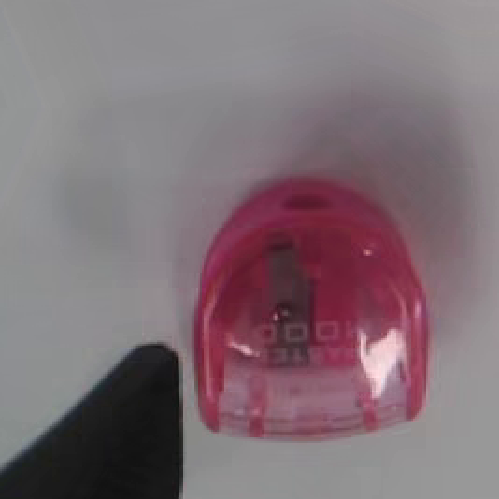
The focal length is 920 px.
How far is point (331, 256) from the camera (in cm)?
13.6
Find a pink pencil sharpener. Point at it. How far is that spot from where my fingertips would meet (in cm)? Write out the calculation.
Where the fingertips would meet: at (370, 409), depth: about 12.0 cm
Pink pencil sharpener: at (311, 327), depth: about 13.9 cm
Ahead = object depth - fingertip depth = 13.9 - 12.0 = 1.9 cm
Right of the fingertips: about -0.9 cm
Down from the fingertips: about -0.7 cm
Straight-line distance = sqrt(ahead^2 + right^2 + down^2) = sqrt(1.9^2 + (-0.9)^2 + (-0.7)^2) = 2.2 cm
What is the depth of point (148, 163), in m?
0.146
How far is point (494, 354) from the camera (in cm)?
16.1
